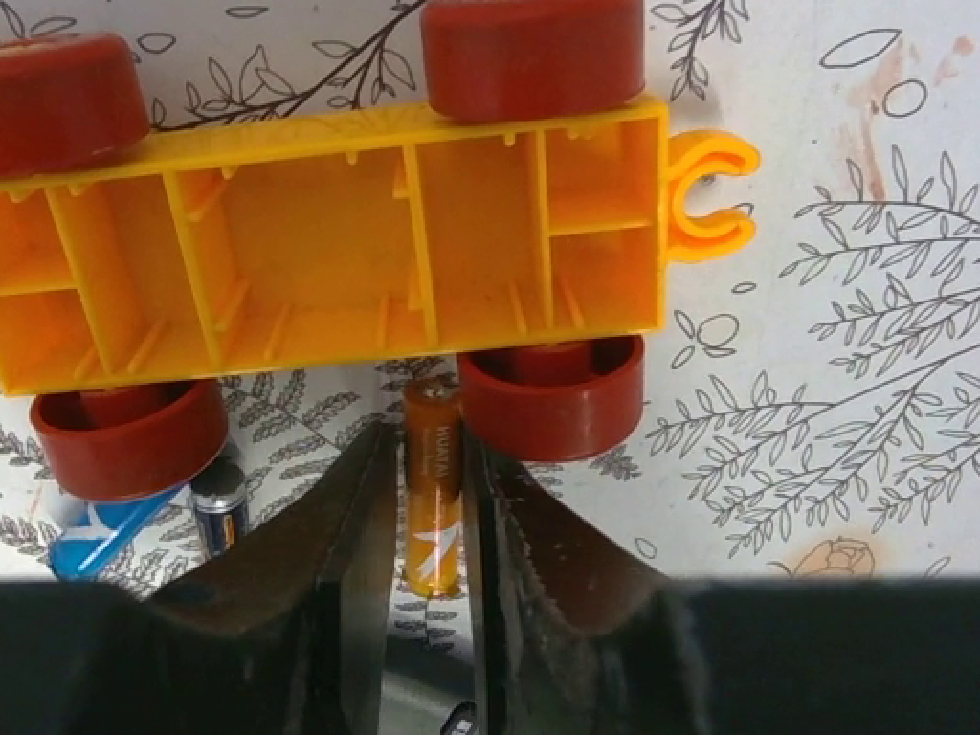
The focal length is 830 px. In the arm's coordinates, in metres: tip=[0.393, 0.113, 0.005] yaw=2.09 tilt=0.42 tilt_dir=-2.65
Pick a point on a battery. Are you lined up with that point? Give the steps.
Battery: at (433, 420)
Spot straight below the gripper: (428, 440)
Gap right in the picture ≈ 0.001 m
Gap up in the picture ≈ 0.008 m
Picture right, in the arm's axes = (cos(yaw), sin(yaw)) = (cos(2.09), sin(2.09)) = (-0.496, 0.868)
Picture up, in the arm's axes = (-sin(yaw), cos(yaw)) = (-0.868, -0.496)
Move = gap right * picture right + gap up * picture up = 0.001 * (-0.496, 0.868) + 0.008 * (-0.868, -0.496) = (-0.007, -0.003) m
Goal = tip + move = (0.393, 0.113) + (-0.007, -0.003) = (0.386, 0.110) m
Distance to move = sqrt((-0.007)^2 + (-0.003)^2) = 0.008 m
Lined up (within 0.02 m)? 0.008 < 0.02, so yes
